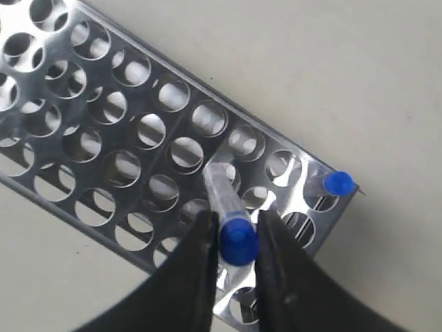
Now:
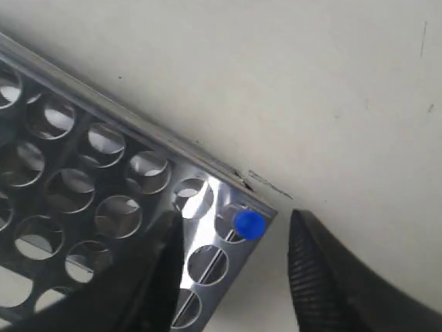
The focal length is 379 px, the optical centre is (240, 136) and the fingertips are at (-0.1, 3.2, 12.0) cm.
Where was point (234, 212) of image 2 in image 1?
[323, 177]
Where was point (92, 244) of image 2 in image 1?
[200, 202]
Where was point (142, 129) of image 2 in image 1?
[242, 106]
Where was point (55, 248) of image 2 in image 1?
[172, 203]
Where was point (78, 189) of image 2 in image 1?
[192, 154]
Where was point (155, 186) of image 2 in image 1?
[252, 155]
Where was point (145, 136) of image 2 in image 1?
[245, 113]
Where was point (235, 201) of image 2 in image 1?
[322, 173]
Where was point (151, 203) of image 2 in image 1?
[248, 171]
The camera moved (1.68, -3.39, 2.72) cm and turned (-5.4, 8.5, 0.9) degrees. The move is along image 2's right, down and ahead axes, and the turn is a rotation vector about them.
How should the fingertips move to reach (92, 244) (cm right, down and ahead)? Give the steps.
In image 1: (200, 202)
Lens distortion: small
With the camera's turn undone = (200, 202) rotated by (5.4, -8.5, -0.9) degrees = (143, 168)
Shift in y = 168 - 244 = -76 px
Pixels from centre = 168 - 136 = 32 px
Depth = (focal length * move down - pixels from centre * move ahead) / shift = (379 * (-3.39) - 32 * 2.72) / (-76) = (-1284.81 - 87.04) / (-76) = -1371.85 / (-76) = 18.1 cm
Right of the camera = (x - centre x) * depth / focal length = (92 - 240) * 18.1 / 379 = -7.1 cm
Down from the camera = (y - centre y) * depth / focal length = (244 - 136) * 18.1 / 379 = 5.2 cm
Offset = (right, down, depth) - fingertips = (-7.1, 5.2, 18.1) - (-0.1, 3.2, 12.0) = (-7.0, 2.0, 6.1) cm
Would closing now pinch that exact spot? no
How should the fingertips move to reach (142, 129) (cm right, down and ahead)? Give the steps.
In image 1: (242, 106)
Lens distortion: small
With the camera's turn undone = (242, 106) rotated by (5.4, -8.5, -0.9) degrees = (184, 70)
Shift in y = 70 - 129 = -59 px
Pixels from centre = 70 - 136 = -66 px
Depth = (focal length * move down - pixels from centre * move ahead) / shift = (379 * (-3.39) - (-66) * 2.72) / (-59) = (-1284.81 - (-179.52)) / (-59) = -1105.29 / (-59) = 18.7 cm
Right of the camera = (x - centre x) * depth / focal length = (142 - 240) * 18.7 / 379 = -4.8 cm
Down from the camera = (y - centre y) * depth / focal length = (129 - 136) * 18.7 / 379 = -0.3 cm
Offset = (right, down, depth) - fingertips = (-4.8, -0.3, 18.7) - (-0.1, 3.2, 12.0) = (-4.7, -3.5, 6.7) cm
Would closing now pinch that exact spot? no
